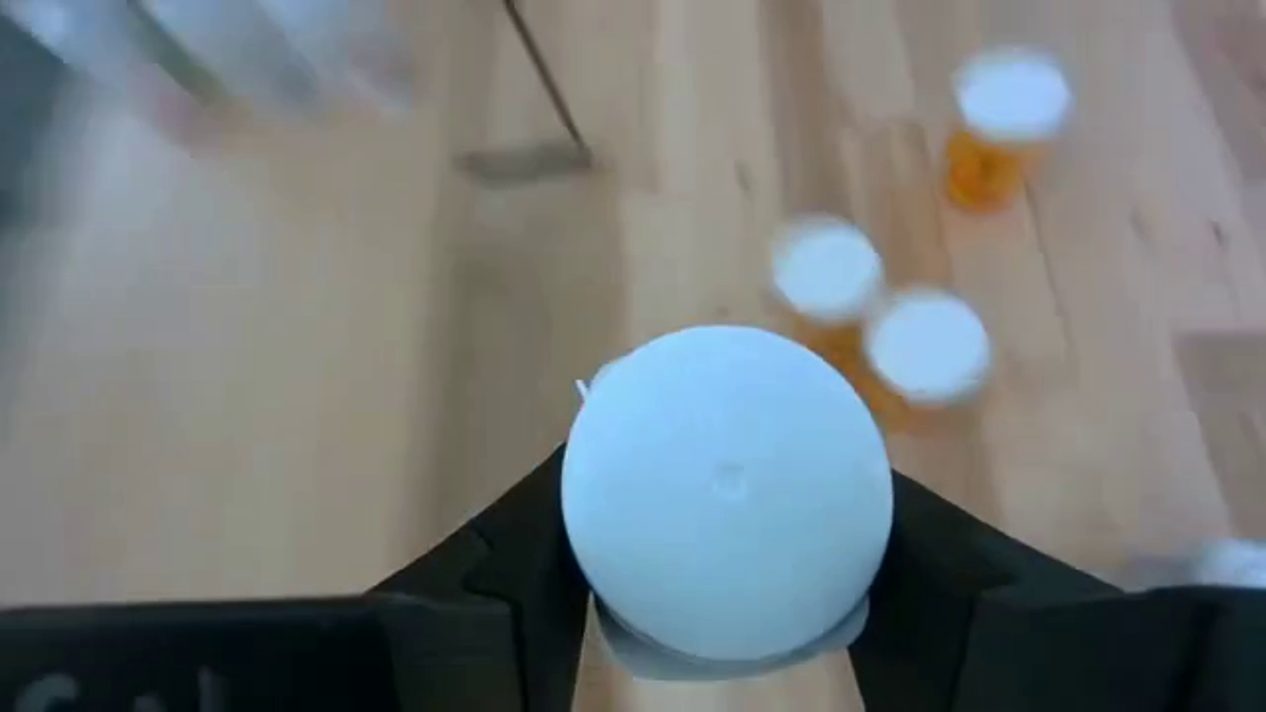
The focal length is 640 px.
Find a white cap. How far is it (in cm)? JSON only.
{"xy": [930, 356], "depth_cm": 25.4}
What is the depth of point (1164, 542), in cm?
26.9
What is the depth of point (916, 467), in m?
0.30
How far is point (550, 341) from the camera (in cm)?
37.3
